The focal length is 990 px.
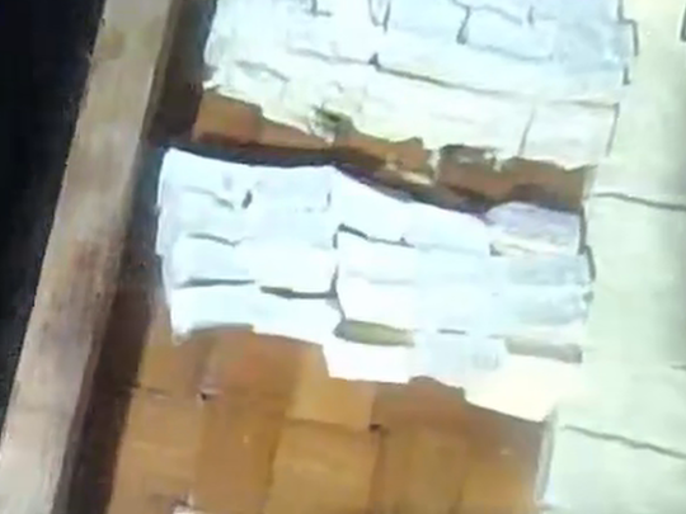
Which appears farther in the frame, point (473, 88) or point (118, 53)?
point (473, 88)

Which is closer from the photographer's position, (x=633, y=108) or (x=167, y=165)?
(x=167, y=165)

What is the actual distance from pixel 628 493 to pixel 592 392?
0.142 feet

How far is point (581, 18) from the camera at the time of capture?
1.393 ft

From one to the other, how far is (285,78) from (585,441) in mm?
194

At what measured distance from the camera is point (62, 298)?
0.358 meters

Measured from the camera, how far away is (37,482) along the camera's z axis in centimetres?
34.9

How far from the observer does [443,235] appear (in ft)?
1.321

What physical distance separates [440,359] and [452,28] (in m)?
0.135

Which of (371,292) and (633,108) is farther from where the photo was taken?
(633,108)

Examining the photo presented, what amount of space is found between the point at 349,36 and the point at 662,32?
13.7 cm

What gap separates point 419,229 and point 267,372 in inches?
3.42

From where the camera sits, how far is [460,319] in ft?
1.313

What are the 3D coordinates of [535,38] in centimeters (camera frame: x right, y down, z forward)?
(7.7, -8.9, 41.9)

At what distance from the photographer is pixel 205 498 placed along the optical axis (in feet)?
1.311

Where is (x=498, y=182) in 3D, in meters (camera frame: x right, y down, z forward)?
(0.065, -0.032, 0.435)

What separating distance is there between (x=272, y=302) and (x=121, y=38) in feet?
0.385

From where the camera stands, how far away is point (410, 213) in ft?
1.318

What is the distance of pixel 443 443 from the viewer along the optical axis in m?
0.422

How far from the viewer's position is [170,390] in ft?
1.331

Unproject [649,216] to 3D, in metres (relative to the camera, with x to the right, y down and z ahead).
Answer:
(0.128, -0.017, 0.441)
